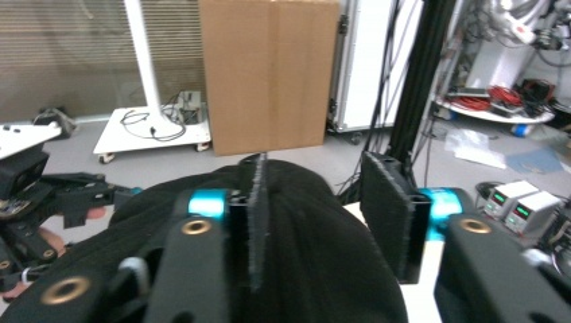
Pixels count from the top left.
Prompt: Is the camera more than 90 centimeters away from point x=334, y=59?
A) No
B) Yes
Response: B

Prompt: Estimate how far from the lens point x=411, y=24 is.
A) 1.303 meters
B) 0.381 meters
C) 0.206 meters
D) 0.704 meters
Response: A

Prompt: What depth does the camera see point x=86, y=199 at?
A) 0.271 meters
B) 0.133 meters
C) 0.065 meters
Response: A

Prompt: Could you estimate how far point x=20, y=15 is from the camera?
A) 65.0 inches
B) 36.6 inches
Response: A

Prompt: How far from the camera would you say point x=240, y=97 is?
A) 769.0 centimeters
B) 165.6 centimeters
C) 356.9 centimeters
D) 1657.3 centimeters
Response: B

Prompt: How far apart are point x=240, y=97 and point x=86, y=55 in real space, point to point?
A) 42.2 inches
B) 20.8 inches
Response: A

